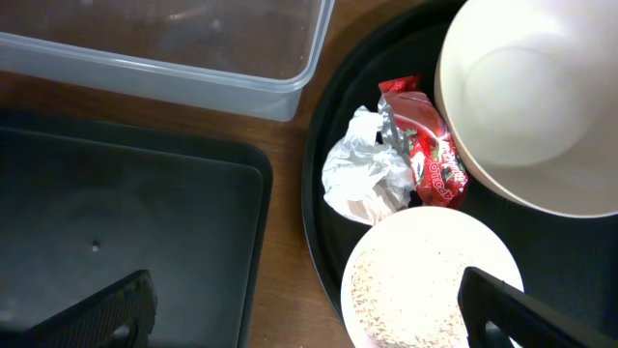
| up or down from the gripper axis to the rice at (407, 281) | down |
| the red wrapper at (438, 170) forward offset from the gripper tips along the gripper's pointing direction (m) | 0.144 |
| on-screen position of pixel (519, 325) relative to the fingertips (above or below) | below |
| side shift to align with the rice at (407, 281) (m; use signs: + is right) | 0.069 |
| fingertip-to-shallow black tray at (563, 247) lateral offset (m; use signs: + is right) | 0.221 |
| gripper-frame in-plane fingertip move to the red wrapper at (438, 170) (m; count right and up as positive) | (0.099, -0.030) |
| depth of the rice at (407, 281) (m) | 0.221 |
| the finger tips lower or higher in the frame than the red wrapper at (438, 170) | lower |
